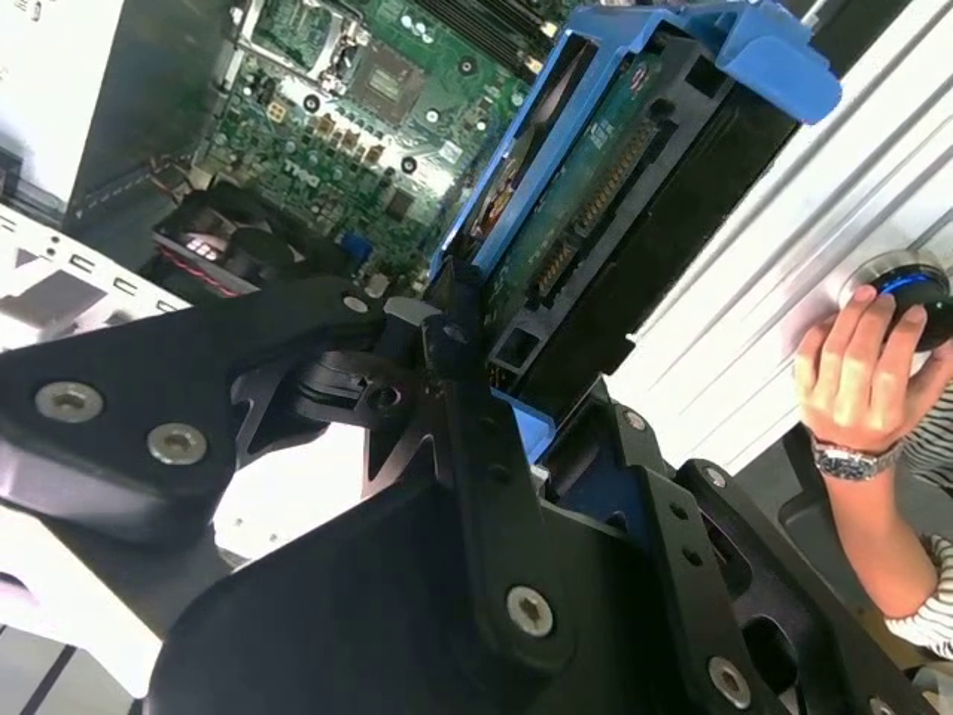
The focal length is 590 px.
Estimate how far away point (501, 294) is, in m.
0.132
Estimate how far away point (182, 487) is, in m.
0.063
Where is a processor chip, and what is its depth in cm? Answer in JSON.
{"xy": [389, 82], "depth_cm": 38.0}
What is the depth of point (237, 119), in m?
0.397
